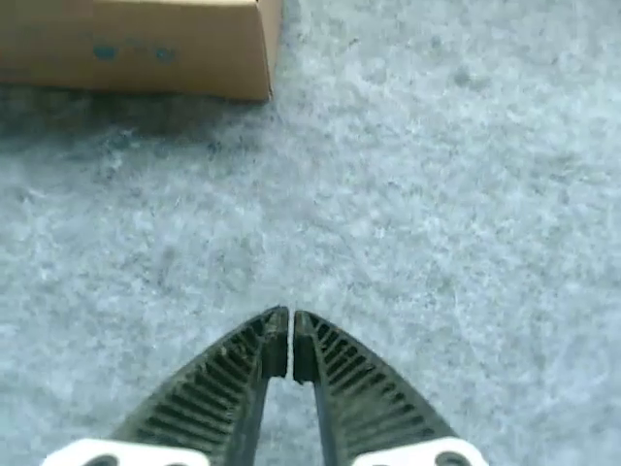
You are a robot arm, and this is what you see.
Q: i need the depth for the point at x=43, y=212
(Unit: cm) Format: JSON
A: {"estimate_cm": 16.5}
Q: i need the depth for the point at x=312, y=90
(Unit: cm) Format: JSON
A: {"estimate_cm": 18.8}
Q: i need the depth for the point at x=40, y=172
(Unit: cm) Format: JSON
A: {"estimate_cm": 17.0}
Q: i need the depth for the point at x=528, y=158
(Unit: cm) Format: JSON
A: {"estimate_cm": 18.0}
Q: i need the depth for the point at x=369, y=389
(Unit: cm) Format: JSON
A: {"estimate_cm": 9.2}
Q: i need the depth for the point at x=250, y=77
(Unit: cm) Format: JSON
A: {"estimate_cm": 17.1}
